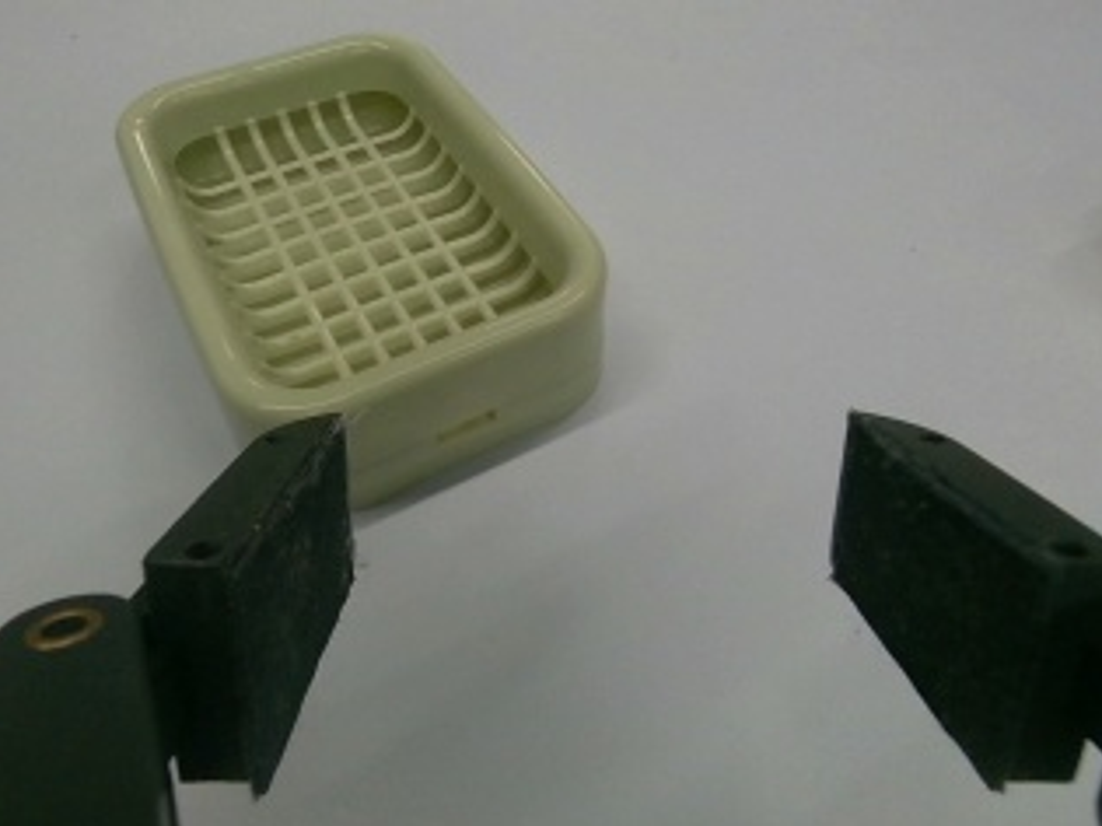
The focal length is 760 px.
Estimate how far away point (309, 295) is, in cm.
17.3
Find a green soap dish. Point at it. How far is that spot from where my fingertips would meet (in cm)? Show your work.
Where the fingertips would meet: at (579, 470), depth ≈ 11.4 cm
Green soap dish: at (369, 246), depth ≈ 18.3 cm
Forward = object depth − fingertip depth = 18.3 − 11.4 = 6.9 cm
Right of the fingertips ≈ -4.5 cm
Down from the fingertips ≈ -4.9 cm
Distance = √(forward² + right² + down²) = √(6.9² + (-4.5)² + (-4.9)²) = 9.6 cm
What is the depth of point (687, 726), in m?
0.14
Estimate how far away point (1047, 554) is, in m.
0.07
